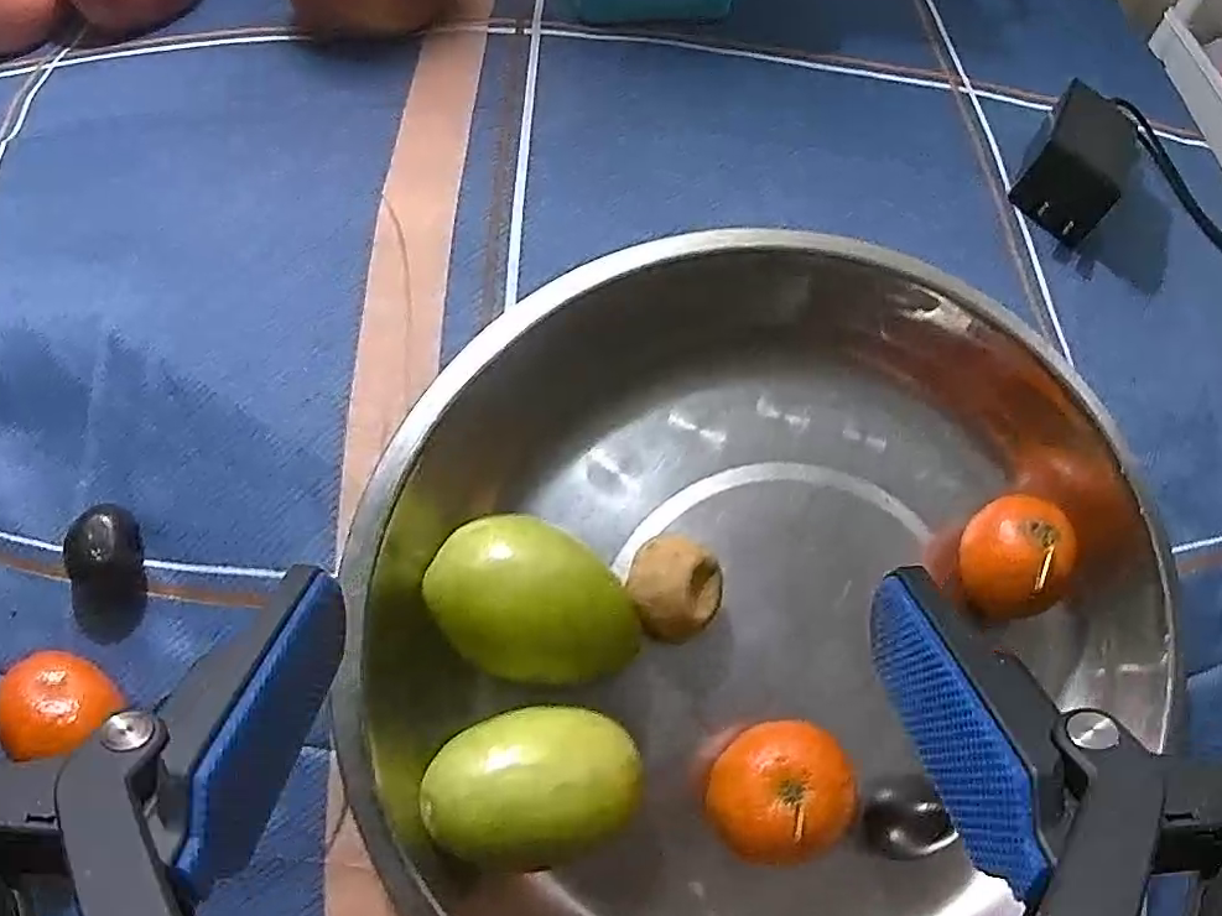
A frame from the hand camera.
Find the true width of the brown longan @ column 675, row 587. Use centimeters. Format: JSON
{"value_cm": 2.3}
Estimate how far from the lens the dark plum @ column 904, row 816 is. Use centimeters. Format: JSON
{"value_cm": 15.7}
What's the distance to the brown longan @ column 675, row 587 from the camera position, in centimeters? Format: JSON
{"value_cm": 17.9}
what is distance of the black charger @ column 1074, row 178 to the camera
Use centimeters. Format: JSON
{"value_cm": 25.0}
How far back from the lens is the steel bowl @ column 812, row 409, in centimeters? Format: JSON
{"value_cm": 22.8}
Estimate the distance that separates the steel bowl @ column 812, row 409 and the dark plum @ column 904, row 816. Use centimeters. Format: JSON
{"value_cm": 12.4}
